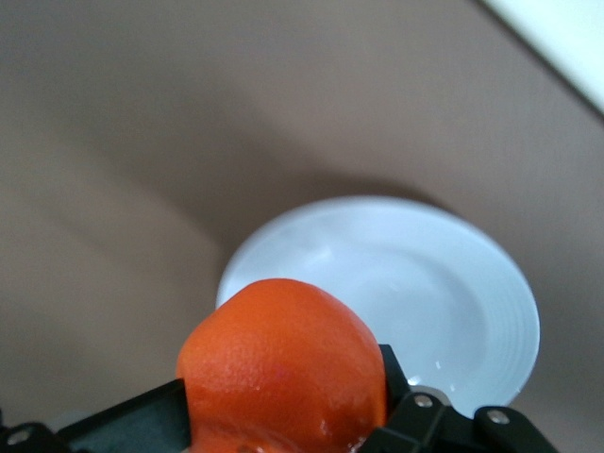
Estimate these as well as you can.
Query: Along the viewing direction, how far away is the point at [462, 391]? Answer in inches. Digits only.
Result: 10.6
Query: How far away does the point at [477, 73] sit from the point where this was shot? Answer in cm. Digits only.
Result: 19.8
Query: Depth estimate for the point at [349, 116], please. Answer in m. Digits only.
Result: 0.220
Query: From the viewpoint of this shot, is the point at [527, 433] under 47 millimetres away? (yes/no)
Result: no
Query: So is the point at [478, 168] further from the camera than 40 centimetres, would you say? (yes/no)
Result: no
